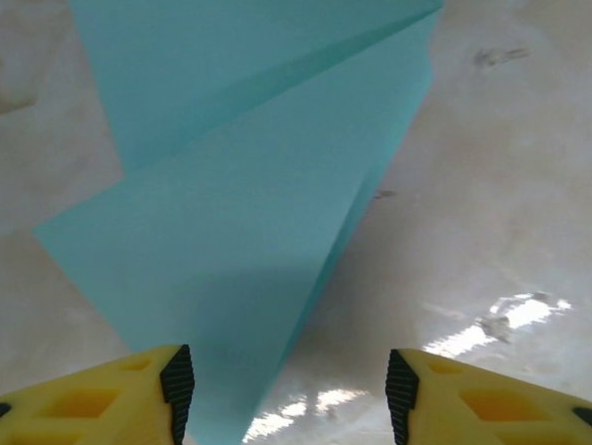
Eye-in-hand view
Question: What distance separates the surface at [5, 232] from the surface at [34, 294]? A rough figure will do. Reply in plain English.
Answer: Between the surface at [5, 232] and the surface at [34, 294], the distance is 2 centimeters.

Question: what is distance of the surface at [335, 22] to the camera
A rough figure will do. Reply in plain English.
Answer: In this image, the depth of the surface at [335, 22] is roughly 11 centimeters.

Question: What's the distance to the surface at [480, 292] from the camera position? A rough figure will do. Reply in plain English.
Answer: The camera sees the surface at [480, 292] at a depth of 12 centimeters.

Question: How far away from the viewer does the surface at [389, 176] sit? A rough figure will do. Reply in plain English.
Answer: The surface at [389, 176] appears at a camera distance of 12 centimeters.

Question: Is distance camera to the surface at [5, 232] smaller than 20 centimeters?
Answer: yes

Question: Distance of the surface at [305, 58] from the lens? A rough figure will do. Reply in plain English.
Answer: The surface at [305, 58] is at a depth of 11 centimeters.

